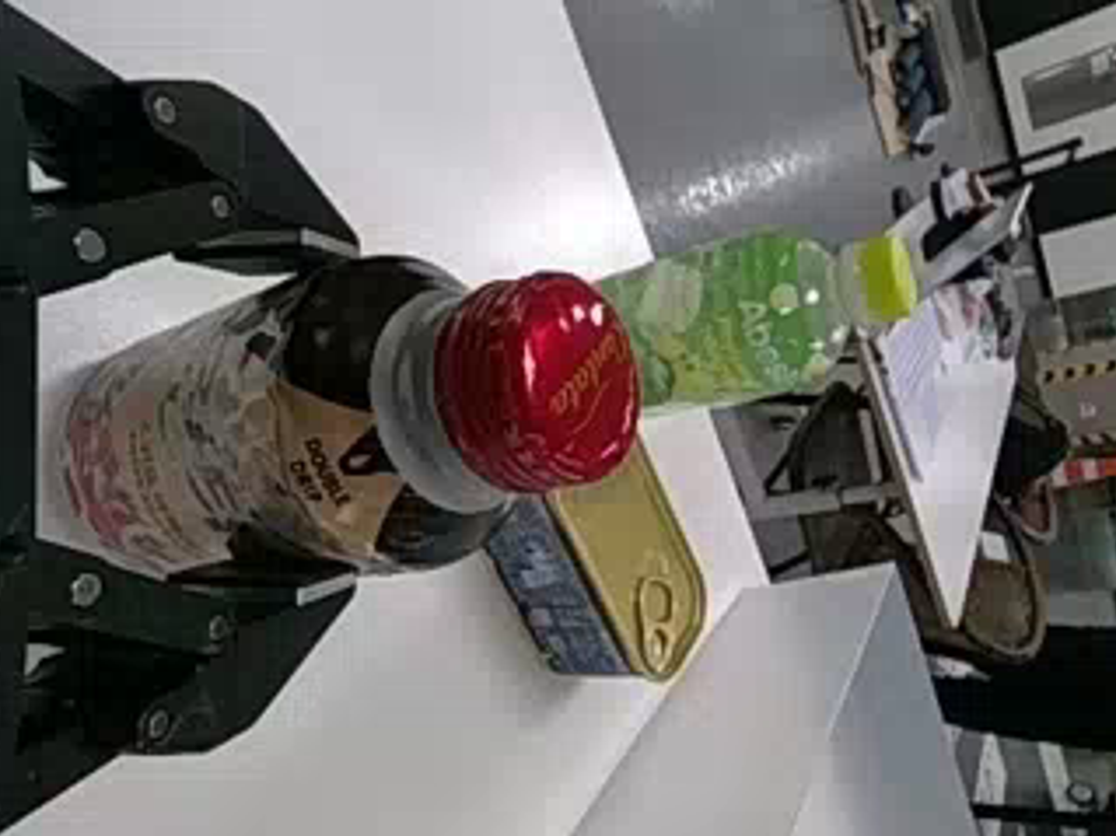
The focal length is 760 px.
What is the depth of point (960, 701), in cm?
215.0
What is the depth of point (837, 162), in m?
3.67
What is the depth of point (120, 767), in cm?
17.1
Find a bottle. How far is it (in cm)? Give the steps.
Location: (739, 309)
Opposite edges: (746, 235), (782, 388)
Size in pixels = sqrt((782 - 746)^2 + (388 - 235)^2) = 157 px
Real size ≈ 5.6 cm
Distance = focal length * real size / size in pixels = 760 * 5.6 / 157 = 27.1 cm
